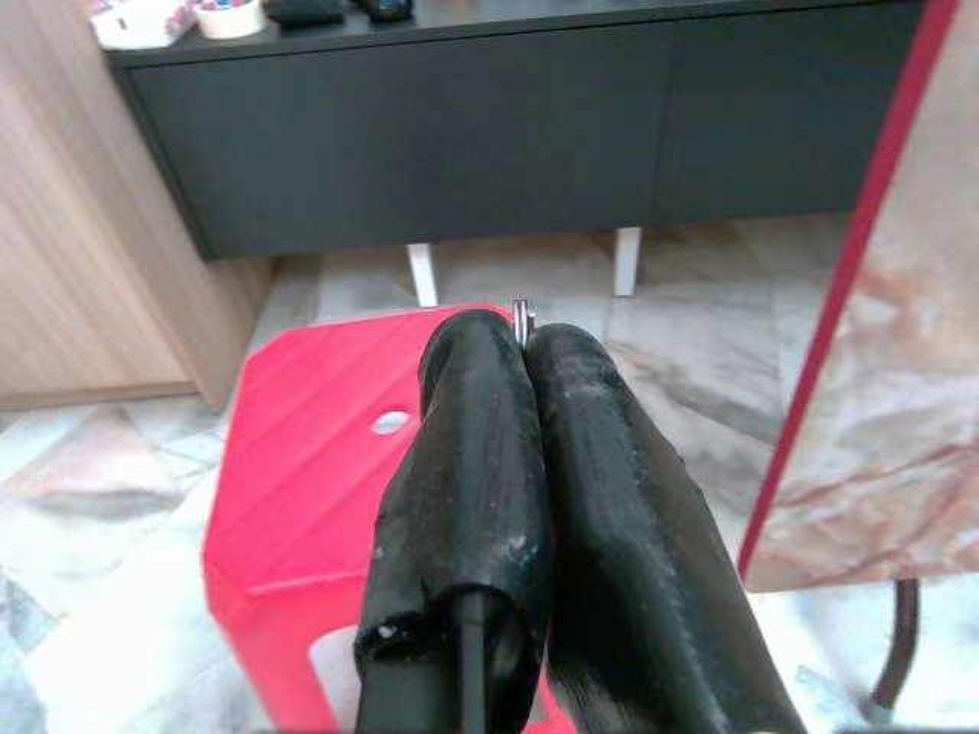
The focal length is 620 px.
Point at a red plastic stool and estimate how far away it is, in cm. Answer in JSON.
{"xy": [329, 476], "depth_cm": 44.5}
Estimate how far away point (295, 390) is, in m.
0.509
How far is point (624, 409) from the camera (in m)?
0.068
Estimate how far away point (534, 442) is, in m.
0.063
